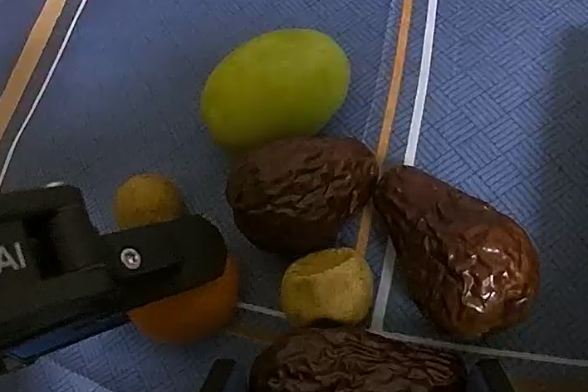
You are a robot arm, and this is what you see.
What's the grasp width for the wrinkled brown date at pixel (292, 193), in centimeters?
about 4 centimeters
what is distance of the wrinkled brown date at pixel (292, 193) to the camera
(Unit: centimeters)
about 14 centimeters
